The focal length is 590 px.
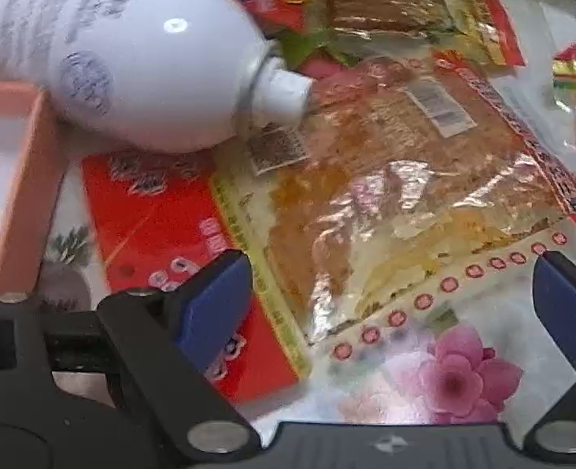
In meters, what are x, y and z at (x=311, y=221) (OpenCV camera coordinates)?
(0.007, -0.004, 0.191)

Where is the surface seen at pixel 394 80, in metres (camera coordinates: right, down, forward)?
(0.040, -0.059, 0.218)

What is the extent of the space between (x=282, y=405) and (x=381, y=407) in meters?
0.029

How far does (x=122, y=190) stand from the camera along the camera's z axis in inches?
7.72

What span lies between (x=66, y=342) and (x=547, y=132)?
19.3 centimetres

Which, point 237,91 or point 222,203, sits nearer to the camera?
point 237,91

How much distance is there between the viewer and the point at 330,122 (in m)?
0.210

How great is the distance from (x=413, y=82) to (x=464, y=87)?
2.0 centimetres

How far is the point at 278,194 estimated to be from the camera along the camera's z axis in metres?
0.196

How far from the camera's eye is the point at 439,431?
0.064m

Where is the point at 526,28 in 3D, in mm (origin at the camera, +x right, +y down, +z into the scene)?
(108, -92, 240)

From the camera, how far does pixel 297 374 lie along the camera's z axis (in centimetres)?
16.3

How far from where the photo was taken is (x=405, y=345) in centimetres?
17.7

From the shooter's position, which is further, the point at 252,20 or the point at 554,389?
the point at 252,20

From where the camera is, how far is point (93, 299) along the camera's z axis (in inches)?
7.18

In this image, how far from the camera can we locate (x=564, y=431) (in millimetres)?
61

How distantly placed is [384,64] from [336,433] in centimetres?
18.5

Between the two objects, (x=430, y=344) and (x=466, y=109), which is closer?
(x=430, y=344)

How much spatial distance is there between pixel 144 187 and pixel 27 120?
48 millimetres

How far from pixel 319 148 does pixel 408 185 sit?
34 millimetres

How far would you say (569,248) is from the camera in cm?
19.2
